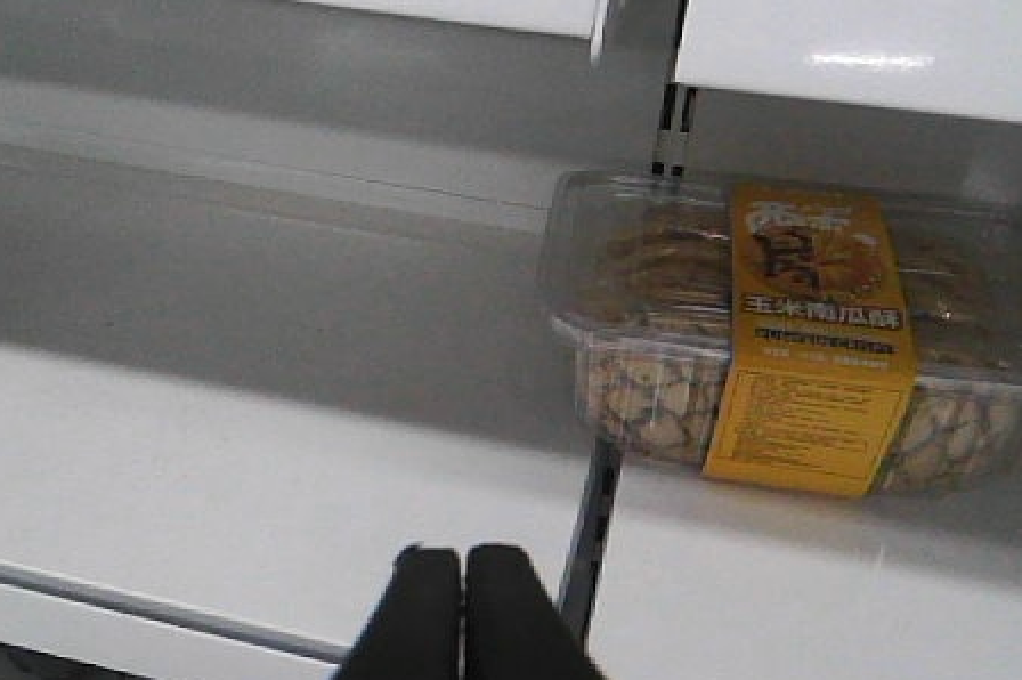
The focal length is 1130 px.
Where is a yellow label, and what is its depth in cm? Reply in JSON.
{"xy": [815, 338], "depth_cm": 46.9}
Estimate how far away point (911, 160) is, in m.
0.624
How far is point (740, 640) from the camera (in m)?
0.457
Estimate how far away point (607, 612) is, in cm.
46.6
